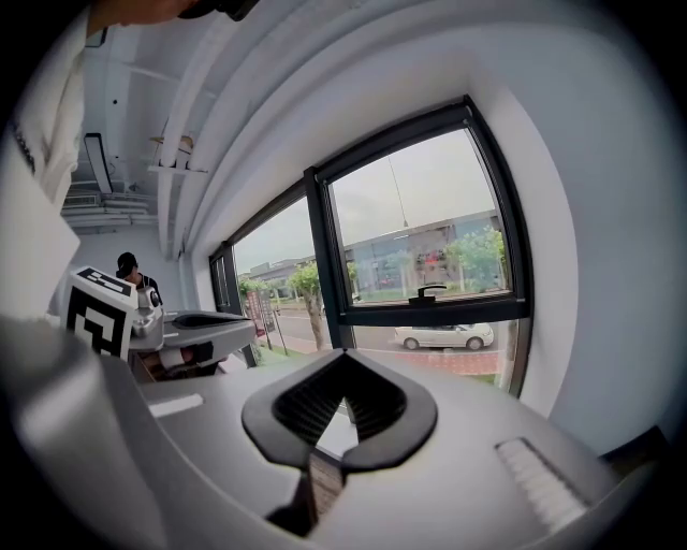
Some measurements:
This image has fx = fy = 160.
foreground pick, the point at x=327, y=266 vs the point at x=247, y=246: The point at x=327, y=266
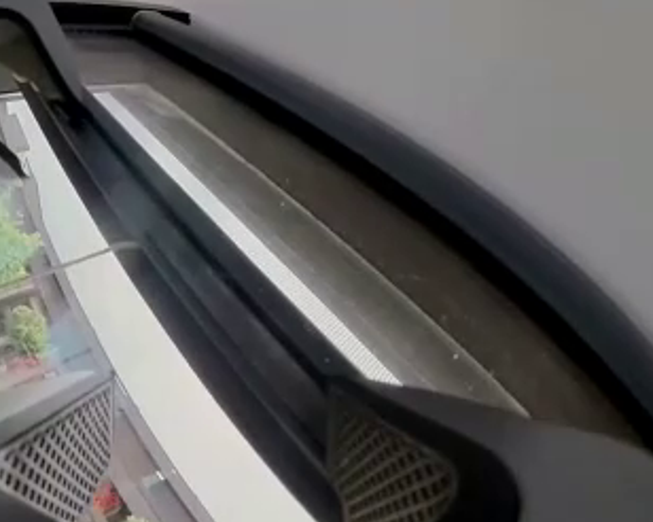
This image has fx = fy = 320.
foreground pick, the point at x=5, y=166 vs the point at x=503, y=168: The point at x=5, y=166
